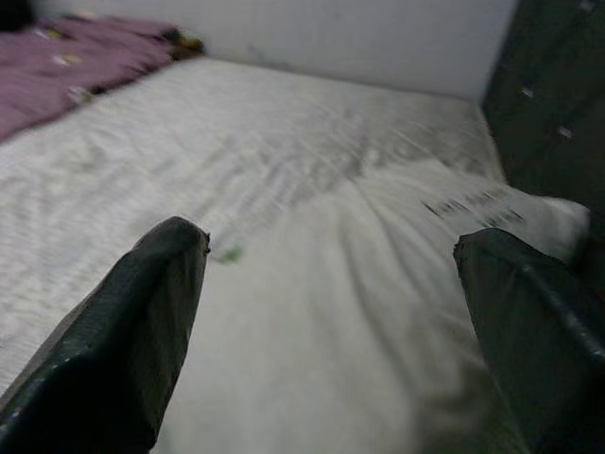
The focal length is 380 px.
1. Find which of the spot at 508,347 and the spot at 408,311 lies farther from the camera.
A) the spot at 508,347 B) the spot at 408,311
B) the spot at 408,311
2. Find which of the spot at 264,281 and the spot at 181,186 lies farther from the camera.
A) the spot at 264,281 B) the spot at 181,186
B) the spot at 181,186
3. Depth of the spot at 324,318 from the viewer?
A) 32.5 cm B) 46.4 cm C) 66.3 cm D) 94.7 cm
A) 32.5 cm
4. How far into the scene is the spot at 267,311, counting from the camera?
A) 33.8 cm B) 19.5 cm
A) 33.8 cm
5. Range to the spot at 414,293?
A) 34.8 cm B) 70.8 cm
A) 34.8 cm
